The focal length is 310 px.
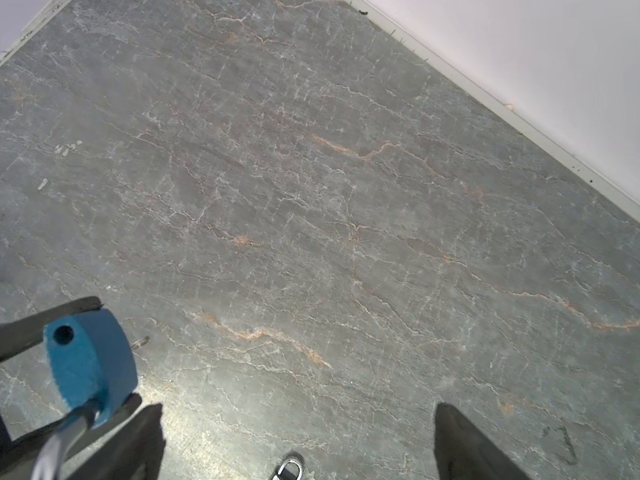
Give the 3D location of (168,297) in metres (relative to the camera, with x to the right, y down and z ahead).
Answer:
(-0.191, 0.068, 0.382)

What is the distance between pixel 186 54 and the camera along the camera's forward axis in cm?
44.5

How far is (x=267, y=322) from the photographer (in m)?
0.39

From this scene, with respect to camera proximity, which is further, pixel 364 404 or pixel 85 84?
pixel 85 84

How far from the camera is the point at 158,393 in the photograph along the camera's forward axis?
14.19 inches

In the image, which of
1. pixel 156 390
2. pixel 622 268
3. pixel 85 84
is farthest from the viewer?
pixel 622 268

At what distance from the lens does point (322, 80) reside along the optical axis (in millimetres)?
458

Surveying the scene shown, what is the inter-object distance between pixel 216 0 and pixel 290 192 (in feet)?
0.99

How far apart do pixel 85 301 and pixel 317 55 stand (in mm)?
450

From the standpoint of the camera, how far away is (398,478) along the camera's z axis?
373 mm

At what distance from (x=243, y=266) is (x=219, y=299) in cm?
4.8

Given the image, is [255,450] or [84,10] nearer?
[255,450]

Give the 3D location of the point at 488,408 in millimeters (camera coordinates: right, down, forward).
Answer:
(203, 193, 398)

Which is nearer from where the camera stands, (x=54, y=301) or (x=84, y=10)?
(x=54, y=301)

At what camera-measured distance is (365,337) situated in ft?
1.31

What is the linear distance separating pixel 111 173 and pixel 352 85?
13.90 inches

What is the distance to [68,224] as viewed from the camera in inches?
15.17

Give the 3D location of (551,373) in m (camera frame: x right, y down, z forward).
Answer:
(0.287, 0.157, 0.414)

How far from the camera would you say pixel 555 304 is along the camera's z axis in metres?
0.43

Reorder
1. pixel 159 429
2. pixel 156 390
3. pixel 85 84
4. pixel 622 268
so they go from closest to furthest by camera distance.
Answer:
pixel 159 429
pixel 156 390
pixel 85 84
pixel 622 268

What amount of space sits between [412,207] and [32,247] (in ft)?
1.63

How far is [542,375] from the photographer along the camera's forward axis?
0.41 metres

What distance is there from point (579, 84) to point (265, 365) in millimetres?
508
